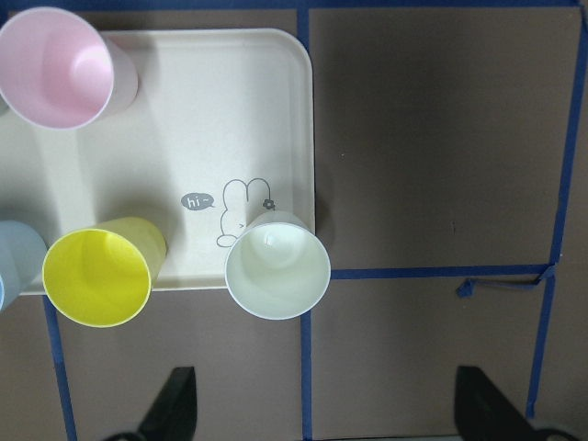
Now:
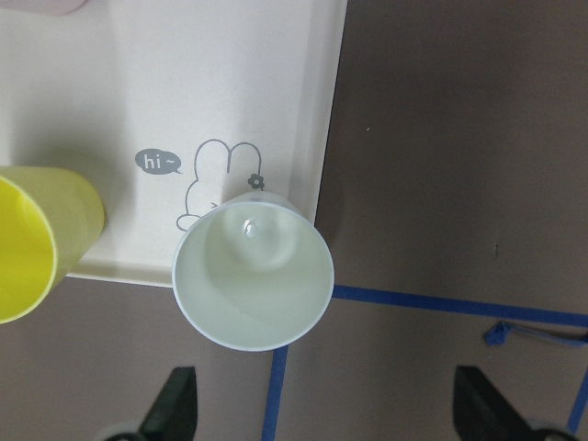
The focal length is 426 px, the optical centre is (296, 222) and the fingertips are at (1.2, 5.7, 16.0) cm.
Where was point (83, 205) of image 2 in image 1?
[154, 239]
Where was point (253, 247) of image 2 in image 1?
[274, 252]
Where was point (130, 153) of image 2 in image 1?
[177, 198]
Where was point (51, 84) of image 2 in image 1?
[116, 160]
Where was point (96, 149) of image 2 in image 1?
[153, 199]
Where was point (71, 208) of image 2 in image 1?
[149, 243]
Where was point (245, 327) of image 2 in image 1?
[277, 306]
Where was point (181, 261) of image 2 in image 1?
[229, 269]
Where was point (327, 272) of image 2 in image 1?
[325, 262]
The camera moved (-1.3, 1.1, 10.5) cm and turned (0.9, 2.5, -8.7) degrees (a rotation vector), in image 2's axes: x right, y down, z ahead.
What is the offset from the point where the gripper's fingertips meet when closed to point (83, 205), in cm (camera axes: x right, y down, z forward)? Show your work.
In image 1: (154, 239)
Lens distortion: small
Without the rotation = (154, 239) rotated by (-0.9, -2.5, 8.7) degrees = (132, 223)
Parallax in x = 132 - 83 = 49 px
Pixels from centre = 132 - 296 = -164 px
Depth = (focal length * move right - pixels from centre * move ahead) / parallax = (426 * (-1.3) - (-164) * 10.5) / 49 = (-553.8 - (-1722)) / 49 = 1168.2 / 49 = 23.8 cm
Right of the camera = (x - centre x) * depth / focal length = (83 - 296) * 23.8 / 426 = -11.9 cm
Down from the camera = (y - centre y) * depth / focal length = (205 - 222) * 23.8 / 426 = -0.9 cm
Offset = (right, down, depth) - fingertips = (-11.9, -0.9, 23.8) - (1.2, 5.7, 16.0) = (-13.1, -6.6, 7.8) cm
Would the fingertips close on that exact spot? no
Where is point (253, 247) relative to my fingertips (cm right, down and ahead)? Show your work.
In image 1: (274, 252)
Lens distortion: small
Without the rotation = (274, 252) rotated by (-0.9, -2.5, 8.7) degrees = (251, 254)
Parallax in y = 254 - 247 = 7 px, too small to triangulate
Depth by eye: about 28.7 cm
Right of the camera = (x - centre x) * depth / focal length = (253 - 296) * 28.7 / 426 = -2.9 cm
Down from the camera = (y - centre y) * depth / focal length = (247 - 222) * 28.7 / 426 = 1.7 cm
Offset = (right, down, depth) - fingertips = (-2.9, 1.7, 28.7) - (1.2, 5.7, 16.0) = (-4.1, -4.0, 12.7) cm
Would the fingertips close on that exact spot? no
